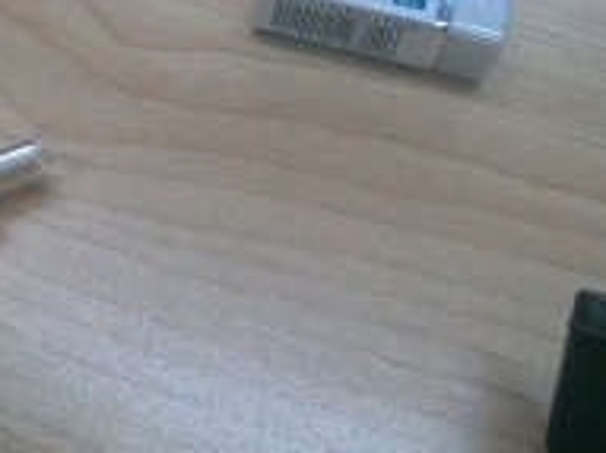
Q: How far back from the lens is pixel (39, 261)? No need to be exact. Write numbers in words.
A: ten centimetres
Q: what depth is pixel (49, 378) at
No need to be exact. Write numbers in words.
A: nine centimetres
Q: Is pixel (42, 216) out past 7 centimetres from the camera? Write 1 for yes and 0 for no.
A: 1
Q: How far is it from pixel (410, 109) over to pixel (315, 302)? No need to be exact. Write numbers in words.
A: four centimetres
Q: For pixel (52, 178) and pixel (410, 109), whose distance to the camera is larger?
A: pixel (410, 109)
